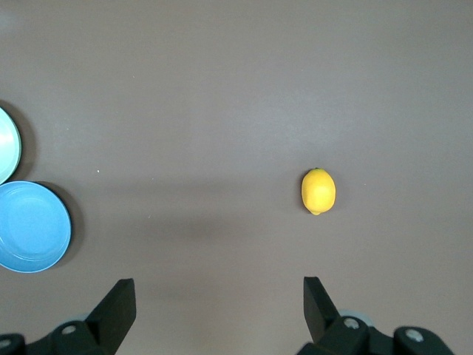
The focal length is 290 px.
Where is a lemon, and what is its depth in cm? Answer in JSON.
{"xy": [318, 183], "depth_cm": 54.5}
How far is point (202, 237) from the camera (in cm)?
61.2
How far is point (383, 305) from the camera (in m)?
0.614
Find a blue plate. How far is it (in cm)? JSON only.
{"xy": [35, 221], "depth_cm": 61.1}
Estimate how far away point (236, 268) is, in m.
0.617
